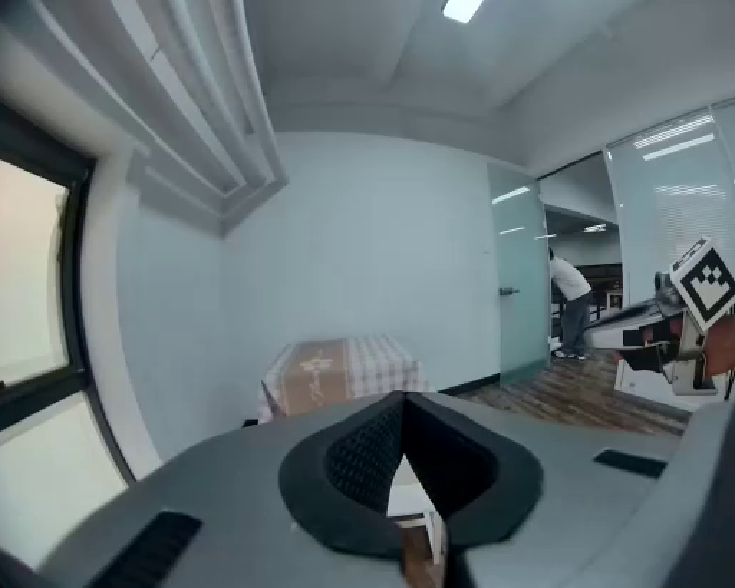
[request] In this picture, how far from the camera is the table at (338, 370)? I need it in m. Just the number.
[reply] 1.05
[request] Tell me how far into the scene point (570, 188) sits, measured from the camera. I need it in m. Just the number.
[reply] 2.38
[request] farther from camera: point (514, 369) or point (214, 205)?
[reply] point (514, 369)
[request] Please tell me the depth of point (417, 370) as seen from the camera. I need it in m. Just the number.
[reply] 1.10
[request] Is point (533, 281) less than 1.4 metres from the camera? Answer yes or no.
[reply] No
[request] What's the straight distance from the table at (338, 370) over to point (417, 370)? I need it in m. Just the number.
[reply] 0.41
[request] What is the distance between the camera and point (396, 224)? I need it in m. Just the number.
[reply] 1.78
